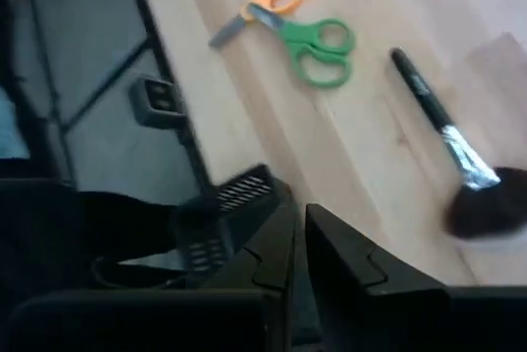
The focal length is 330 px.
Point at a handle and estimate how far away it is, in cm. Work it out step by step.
Pixel: (425, 97)
Edges: (395, 49), (444, 125)
Size in pixels = sqrt((444 - 395)^2 + (125 - 49)^2) = 90 px
Physical size ≈ 6.9 cm
Distance = focal length * physical size / size in pixels = 330 * 6.9 / 90 = 25.3 cm
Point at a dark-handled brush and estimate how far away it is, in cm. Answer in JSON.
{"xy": [505, 208], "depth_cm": 21.3}
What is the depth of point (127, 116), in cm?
179.1
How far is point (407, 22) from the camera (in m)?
0.249
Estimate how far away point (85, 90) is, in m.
2.030
